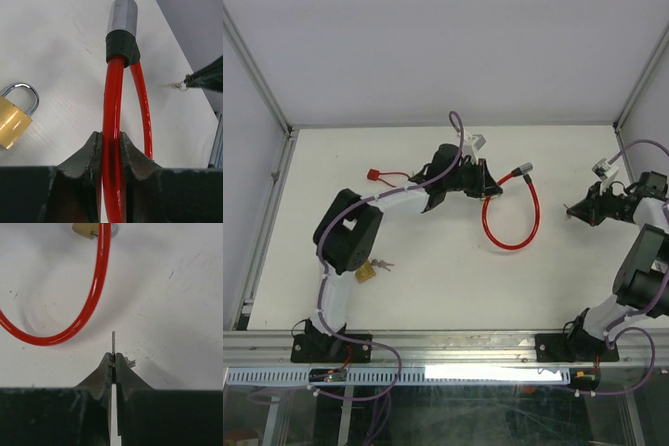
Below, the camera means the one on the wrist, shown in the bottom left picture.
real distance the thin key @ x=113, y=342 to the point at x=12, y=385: 18 cm
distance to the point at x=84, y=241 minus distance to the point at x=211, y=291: 8 cm
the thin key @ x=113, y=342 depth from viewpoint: 24 cm
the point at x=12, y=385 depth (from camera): 29 cm
